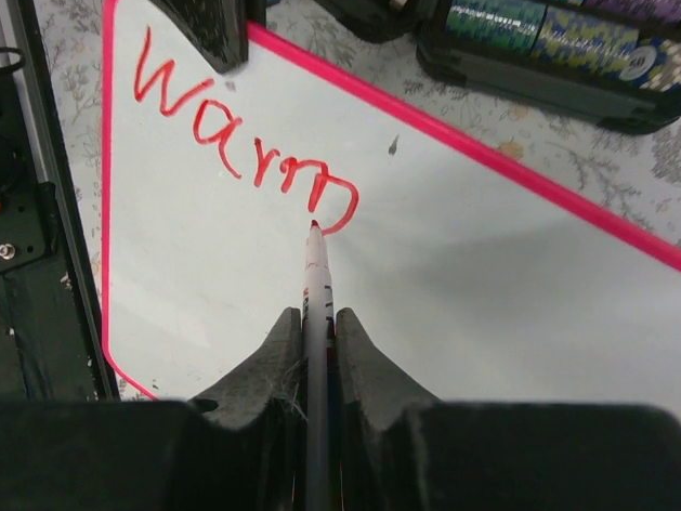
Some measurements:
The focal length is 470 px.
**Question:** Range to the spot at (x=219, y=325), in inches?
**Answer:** The spot at (x=219, y=325) sits about 11.1 in away.

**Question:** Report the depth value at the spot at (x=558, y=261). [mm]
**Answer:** 169 mm, roughly.

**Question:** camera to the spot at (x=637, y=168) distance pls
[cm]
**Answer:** Looks like 39.9 cm.

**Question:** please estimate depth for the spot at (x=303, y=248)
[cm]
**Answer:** Roughly 22.1 cm.

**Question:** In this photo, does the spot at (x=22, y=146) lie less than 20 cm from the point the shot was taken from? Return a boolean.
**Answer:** false

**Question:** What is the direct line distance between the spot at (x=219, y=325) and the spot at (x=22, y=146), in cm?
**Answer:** It's about 30.8 cm.

